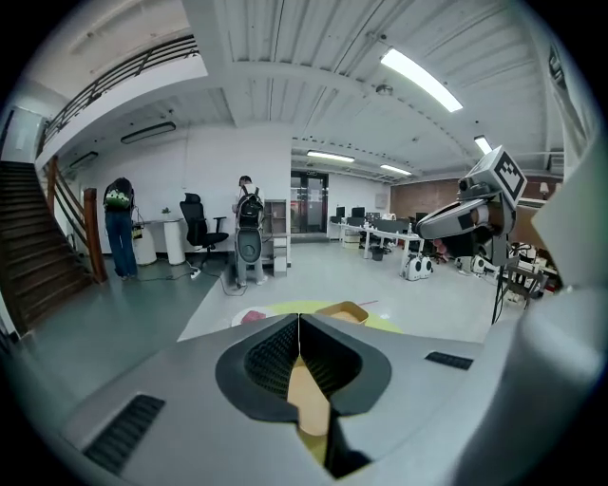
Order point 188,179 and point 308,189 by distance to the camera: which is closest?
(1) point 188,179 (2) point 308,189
1

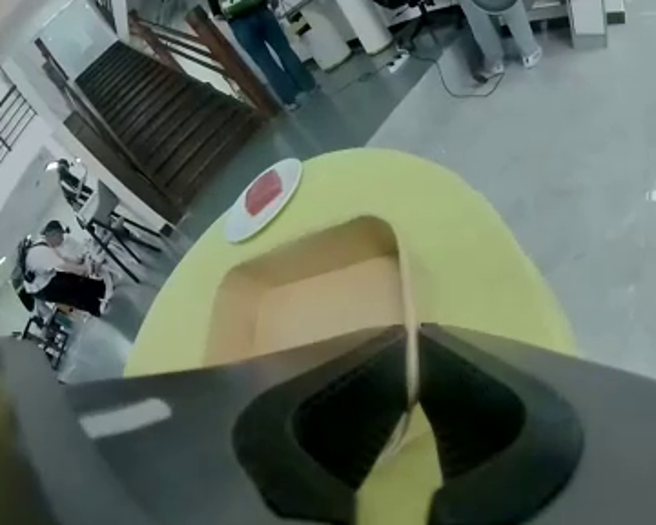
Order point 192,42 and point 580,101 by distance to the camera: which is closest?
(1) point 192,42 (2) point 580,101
2

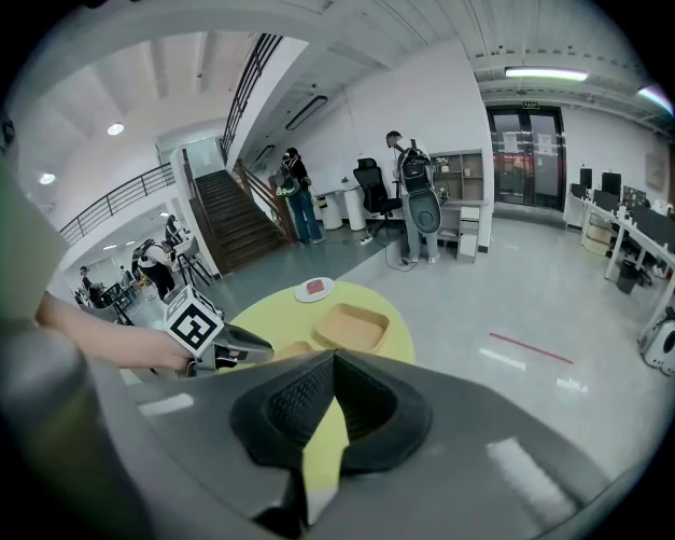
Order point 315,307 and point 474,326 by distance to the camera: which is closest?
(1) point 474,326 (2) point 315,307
2

